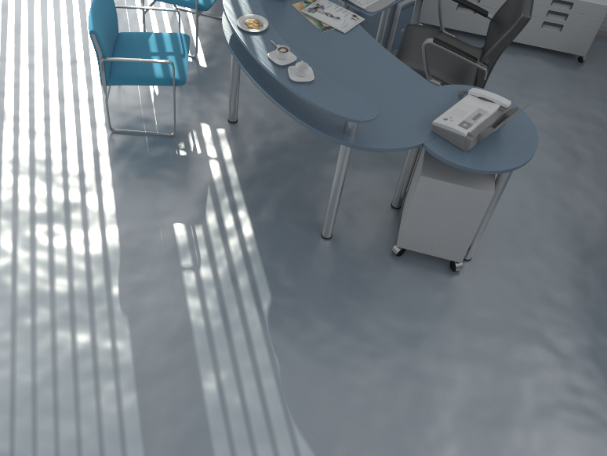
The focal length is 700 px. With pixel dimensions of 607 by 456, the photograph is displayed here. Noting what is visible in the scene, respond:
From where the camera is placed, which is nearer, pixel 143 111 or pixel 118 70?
pixel 118 70

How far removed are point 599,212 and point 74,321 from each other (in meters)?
3.02

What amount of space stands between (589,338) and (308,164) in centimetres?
178

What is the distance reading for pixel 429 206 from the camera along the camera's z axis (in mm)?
3457

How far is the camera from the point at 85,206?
3.74 m

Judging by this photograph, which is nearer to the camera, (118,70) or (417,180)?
(417,180)

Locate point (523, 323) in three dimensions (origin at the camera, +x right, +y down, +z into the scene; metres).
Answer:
(1.11, 0.48, 3.58)

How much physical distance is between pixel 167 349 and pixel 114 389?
0.30m

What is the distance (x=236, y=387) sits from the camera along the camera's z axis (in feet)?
10.4

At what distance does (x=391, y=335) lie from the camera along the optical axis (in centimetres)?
344

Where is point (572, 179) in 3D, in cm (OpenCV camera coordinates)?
(165, -30, 434)

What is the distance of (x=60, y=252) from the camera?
352cm

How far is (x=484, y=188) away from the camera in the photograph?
10.9 feet

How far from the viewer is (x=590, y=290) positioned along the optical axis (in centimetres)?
378

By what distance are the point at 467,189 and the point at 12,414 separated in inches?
89.6

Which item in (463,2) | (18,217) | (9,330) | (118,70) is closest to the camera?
(9,330)

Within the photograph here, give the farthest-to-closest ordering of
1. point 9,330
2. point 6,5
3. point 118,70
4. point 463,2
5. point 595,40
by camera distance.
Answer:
point 595,40 → point 6,5 → point 463,2 → point 118,70 → point 9,330

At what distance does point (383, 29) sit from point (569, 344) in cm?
242

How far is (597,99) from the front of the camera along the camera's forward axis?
4.91 m

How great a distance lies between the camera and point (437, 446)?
10.2 ft

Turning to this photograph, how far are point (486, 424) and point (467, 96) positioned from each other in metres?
1.55

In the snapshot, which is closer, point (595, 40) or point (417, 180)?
point (417, 180)

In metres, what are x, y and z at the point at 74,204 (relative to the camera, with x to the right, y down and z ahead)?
(-1.25, -0.13, 3.74)
